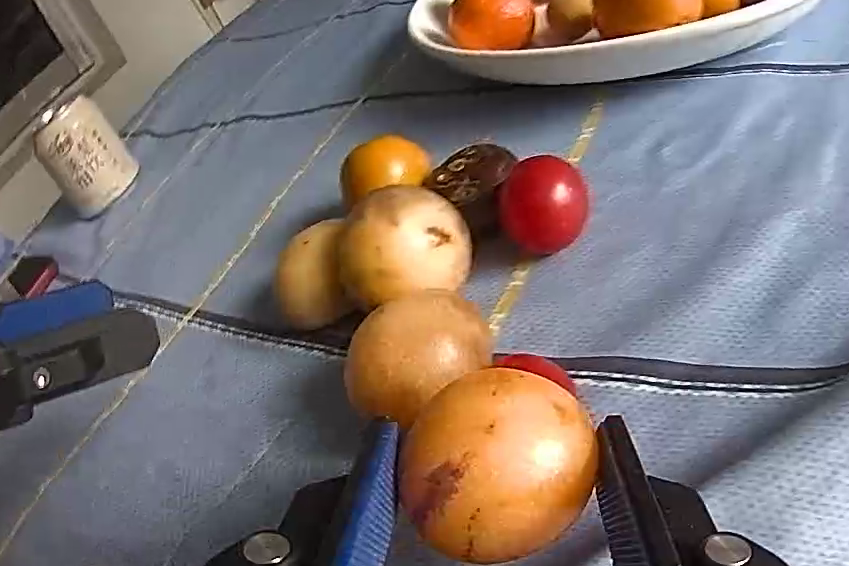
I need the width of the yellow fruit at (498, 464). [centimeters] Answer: ~4.0 centimeters
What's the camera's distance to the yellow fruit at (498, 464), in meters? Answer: ~0.105 meters
